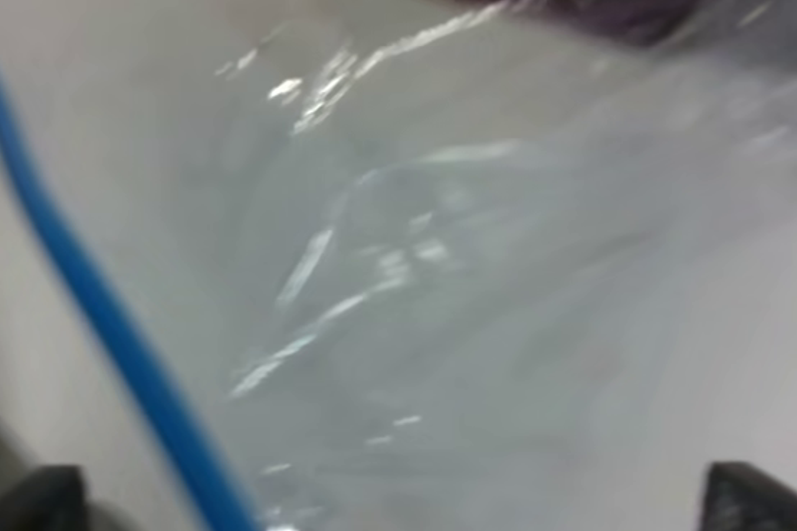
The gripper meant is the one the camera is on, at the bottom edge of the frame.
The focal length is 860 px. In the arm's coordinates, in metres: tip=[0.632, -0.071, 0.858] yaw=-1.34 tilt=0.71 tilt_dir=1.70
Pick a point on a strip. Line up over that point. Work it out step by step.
Strip: at (91, 301)
Spot straight below the gripper: (713, 304)
Gap right in the image ≈ -0.287 m
Gap up in the image ≈ -0.062 m
Image right, in the arm's axes = (cos(yaw), sin(yaw)) = (cos(-1.34), sin(-1.34)) = (0.229, -0.973)
Image up, in the arm's axes = (-sin(yaw), cos(yaw)) = (0.973, 0.229)
Move = gap right × image right + gap up × image up = -0.287 × (0.229, -0.973) + (-0.062) × (0.973, 0.229) = (-0.126, 0.265) m
Goal = tip + move = (0.632, -0.071) + (-0.126, 0.265) = (0.506, 0.194) m
Distance to move = √((-0.126)² + 0.265²) = 0.293 m
Lined up already (within 0.02 m)? 0.293 ≥ 0.02, so no
